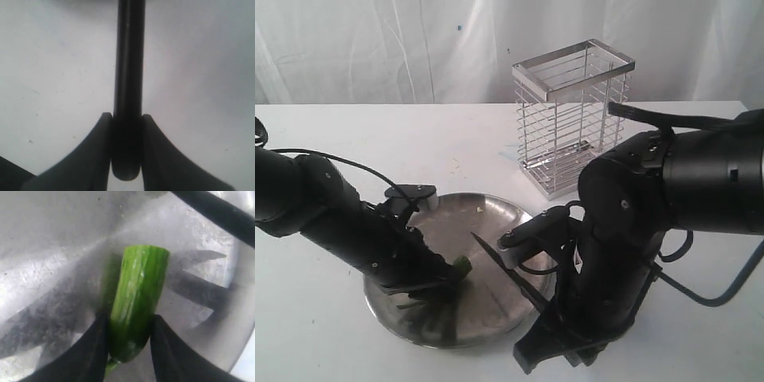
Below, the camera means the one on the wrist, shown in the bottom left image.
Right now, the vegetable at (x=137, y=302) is 3cm from the gripper tips.
